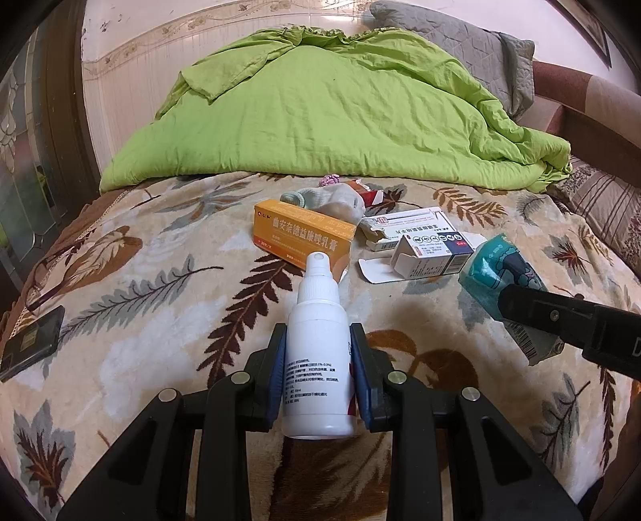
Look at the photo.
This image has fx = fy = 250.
Pick the nearer of the spot at (472, 144) and the spot at (369, 281).
The spot at (369, 281)

Q: distance between the spot at (496, 122) and the spot at (472, 144)?
~11.6 cm

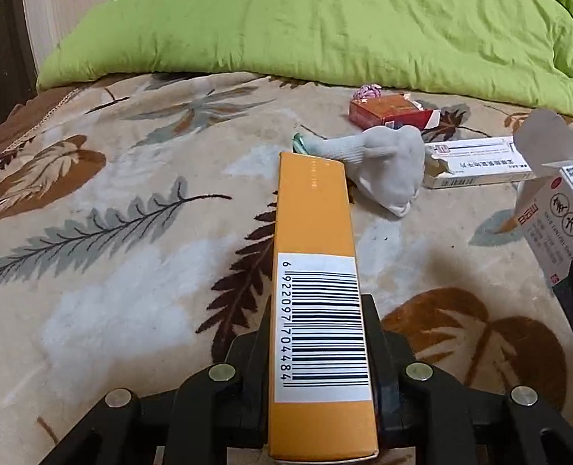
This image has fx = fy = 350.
Pick the nearer of the spot at (256, 344) and the spot at (516, 42).
The spot at (256, 344)

Q: distance between the spot at (235, 368) and the spot at (179, 62)?
~47.4 cm

